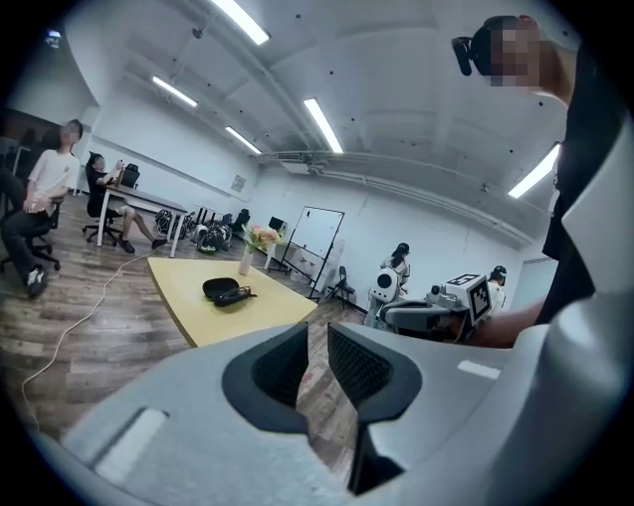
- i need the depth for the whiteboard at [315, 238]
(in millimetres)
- Around 2988 mm.
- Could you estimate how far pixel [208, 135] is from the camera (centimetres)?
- Around 337.6 cm.
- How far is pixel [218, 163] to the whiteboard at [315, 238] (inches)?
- Around 173.6 in.
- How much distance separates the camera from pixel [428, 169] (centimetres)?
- Around 286.6 cm.
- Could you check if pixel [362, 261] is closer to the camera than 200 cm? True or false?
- False.
